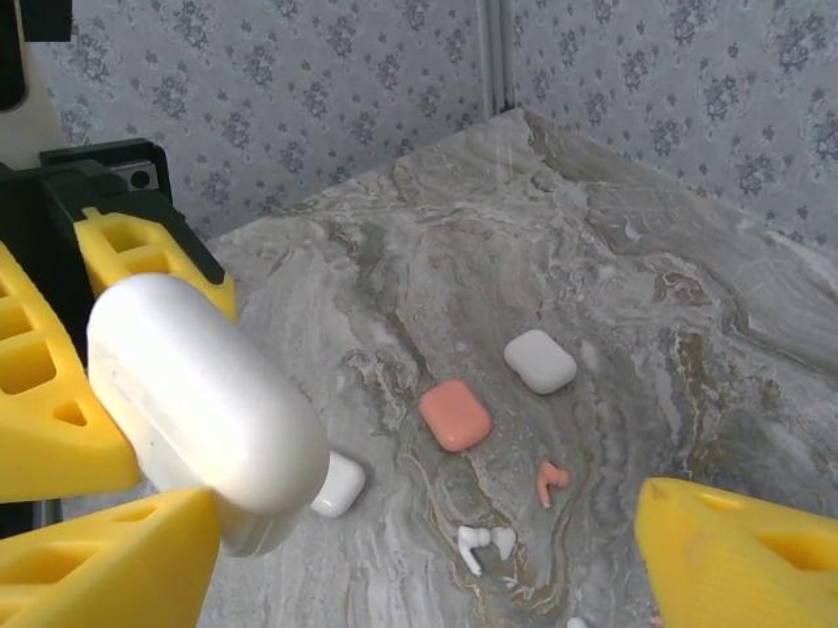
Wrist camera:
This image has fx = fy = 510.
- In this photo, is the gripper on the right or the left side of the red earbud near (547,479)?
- left
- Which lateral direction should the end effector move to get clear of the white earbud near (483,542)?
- left
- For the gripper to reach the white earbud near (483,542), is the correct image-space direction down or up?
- down
